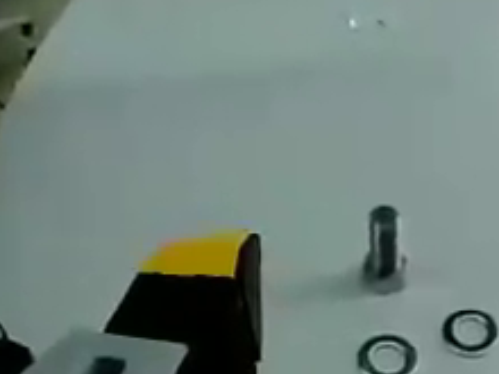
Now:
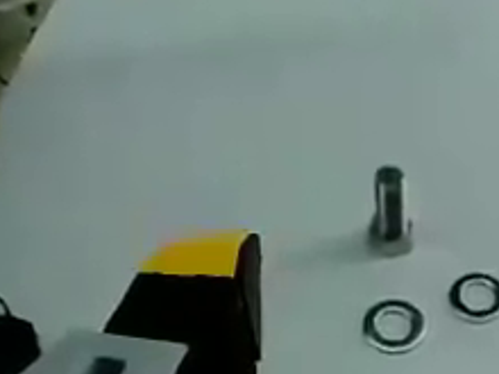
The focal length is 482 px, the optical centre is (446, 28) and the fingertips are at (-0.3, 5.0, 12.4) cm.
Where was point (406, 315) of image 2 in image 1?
[399, 349]
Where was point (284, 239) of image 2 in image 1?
[281, 271]
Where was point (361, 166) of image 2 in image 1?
[357, 203]
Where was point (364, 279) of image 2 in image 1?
[358, 315]
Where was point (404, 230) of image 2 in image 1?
[398, 267]
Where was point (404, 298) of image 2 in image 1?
[398, 333]
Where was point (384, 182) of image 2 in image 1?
[378, 221]
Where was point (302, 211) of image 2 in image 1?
[297, 246]
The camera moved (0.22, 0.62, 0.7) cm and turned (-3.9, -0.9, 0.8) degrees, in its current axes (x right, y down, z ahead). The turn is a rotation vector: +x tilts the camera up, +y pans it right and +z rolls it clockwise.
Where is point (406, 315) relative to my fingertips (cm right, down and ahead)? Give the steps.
In image 1: (399, 349)
Lens distortion: too large to triangulate
Estimated depth: about 25.2 cm
Right of the camera: about -2.4 cm
Down from the camera: about 17.3 cm
From the fingertips = (right, down, depth) - fingertips = (-2.4, 17.3, 25.2) - (-0.3, 5.0, 12.4) = (-2.1, 12.3, 12.8) cm
Would the fingertips close on that exact spot? no
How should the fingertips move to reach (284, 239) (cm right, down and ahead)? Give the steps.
In image 1: (281, 271)
Lens distortion: too large to triangulate
Estimated depth: about 29.1 cm
Right of the camera: about -11.0 cm
Down from the camera: about 14.3 cm
From the fingertips = (right, down, depth) - fingertips = (-11.0, 14.3, 29.1) - (-0.3, 5.0, 12.4) = (-10.7, 9.3, 16.7) cm
Would the fingertips close on that exact spot? no
